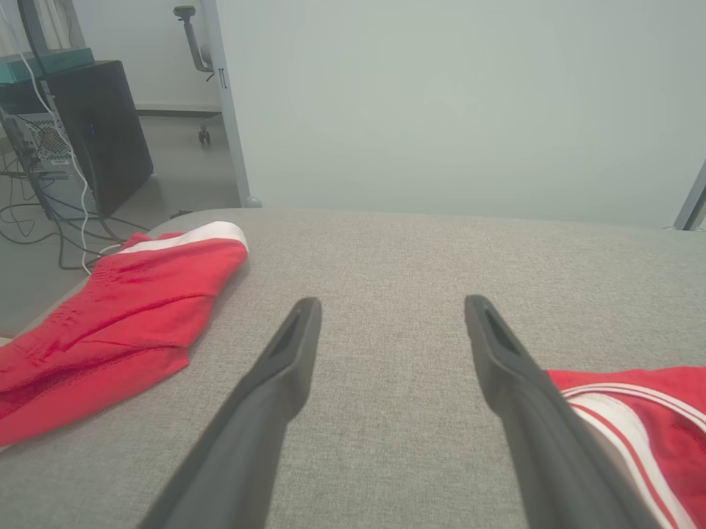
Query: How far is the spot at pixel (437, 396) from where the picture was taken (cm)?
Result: approx. 23.5 centimetres
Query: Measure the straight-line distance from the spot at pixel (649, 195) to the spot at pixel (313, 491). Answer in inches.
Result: approx. 34.2 inches
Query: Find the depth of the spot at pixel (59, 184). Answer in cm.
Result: approx. 130.8 centimetres
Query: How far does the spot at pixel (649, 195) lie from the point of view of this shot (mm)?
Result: approx. 699 millimetres
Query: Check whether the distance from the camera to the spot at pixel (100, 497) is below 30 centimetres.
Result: yes
